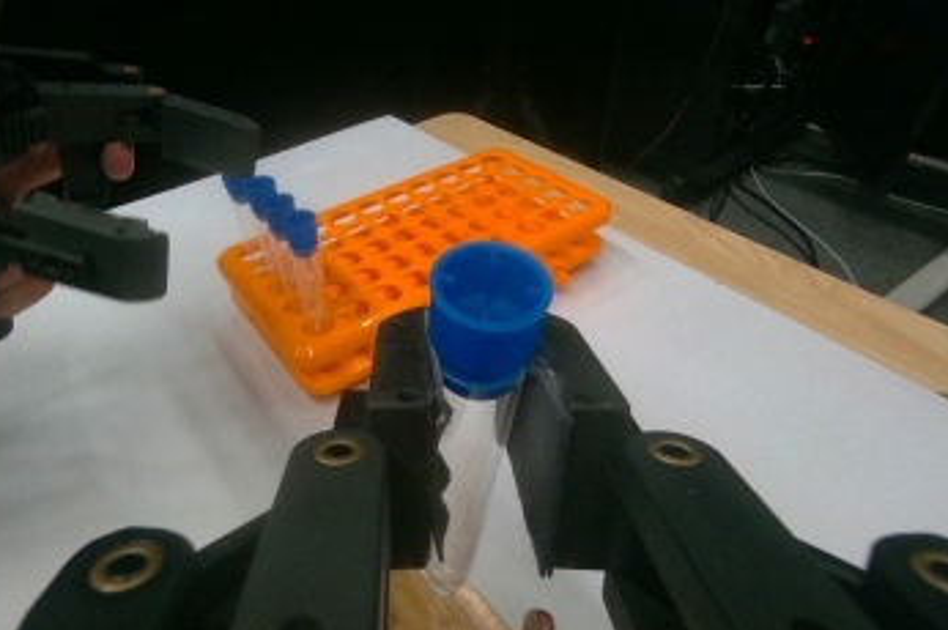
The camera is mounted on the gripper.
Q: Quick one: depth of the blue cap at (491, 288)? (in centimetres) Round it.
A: 7 centimetres
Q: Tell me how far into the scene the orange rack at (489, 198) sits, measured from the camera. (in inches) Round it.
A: 17 inches
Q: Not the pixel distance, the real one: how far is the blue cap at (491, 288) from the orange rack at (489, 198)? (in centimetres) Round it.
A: 36 centimetres
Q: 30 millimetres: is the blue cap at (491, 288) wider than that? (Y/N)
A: N
